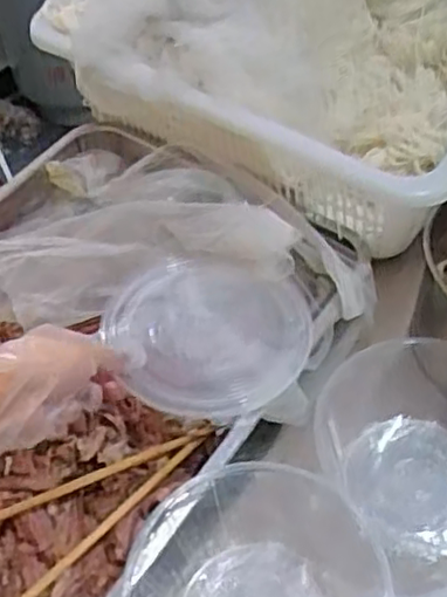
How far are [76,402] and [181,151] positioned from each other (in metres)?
0.31

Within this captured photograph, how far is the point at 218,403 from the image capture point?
1.804ft

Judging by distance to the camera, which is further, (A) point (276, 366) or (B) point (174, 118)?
(B) point (174, 118)

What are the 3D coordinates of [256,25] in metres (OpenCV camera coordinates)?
(0.032, -0.260, 0.714)

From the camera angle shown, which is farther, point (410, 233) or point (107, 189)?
point (107, 189)

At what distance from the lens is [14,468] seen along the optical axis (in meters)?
0.56

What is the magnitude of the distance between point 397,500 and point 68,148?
1.541ft

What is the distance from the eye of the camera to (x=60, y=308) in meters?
0.62

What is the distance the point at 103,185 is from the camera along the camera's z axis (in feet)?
2.56

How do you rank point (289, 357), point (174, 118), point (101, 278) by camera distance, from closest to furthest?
1. point (289, 357)
2. point (101, 278)
3. point (174, 118)

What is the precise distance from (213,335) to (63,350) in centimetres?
14.5

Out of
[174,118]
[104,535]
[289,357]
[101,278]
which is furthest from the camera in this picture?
[174,118]

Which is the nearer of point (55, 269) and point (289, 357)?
point (289, 357)

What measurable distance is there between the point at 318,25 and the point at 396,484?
0.45 meters

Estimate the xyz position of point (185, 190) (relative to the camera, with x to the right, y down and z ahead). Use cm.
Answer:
(-3.3, -9.5, 66.5)

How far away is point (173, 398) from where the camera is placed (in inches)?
21.64

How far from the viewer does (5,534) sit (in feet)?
1.81

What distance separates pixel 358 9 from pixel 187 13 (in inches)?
7.12

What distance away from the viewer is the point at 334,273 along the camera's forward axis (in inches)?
25.23

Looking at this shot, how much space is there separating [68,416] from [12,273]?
18.7 centimetres

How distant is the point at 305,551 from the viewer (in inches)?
21.55

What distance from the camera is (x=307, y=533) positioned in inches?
21.84

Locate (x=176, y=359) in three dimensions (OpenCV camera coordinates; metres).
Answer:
(-0.037, 0.048, 0.596)
